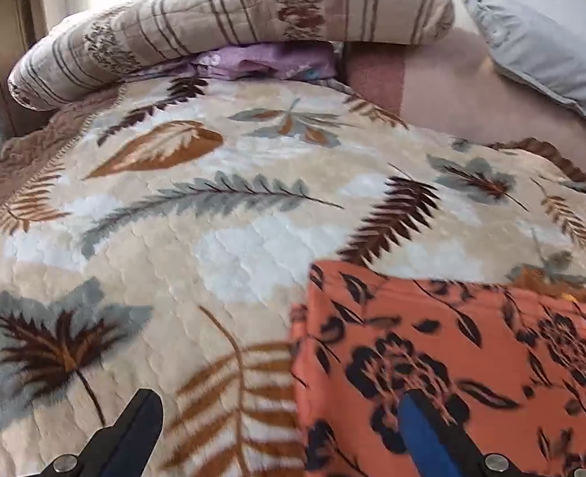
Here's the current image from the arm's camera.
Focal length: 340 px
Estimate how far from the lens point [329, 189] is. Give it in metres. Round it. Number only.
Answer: 0.36
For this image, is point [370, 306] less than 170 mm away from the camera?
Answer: Nope.
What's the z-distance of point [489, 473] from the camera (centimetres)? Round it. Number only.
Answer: 6
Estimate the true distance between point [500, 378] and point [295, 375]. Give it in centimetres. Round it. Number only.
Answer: 14
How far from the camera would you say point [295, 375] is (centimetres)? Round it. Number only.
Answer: 19
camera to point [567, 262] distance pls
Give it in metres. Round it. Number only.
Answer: 0.33
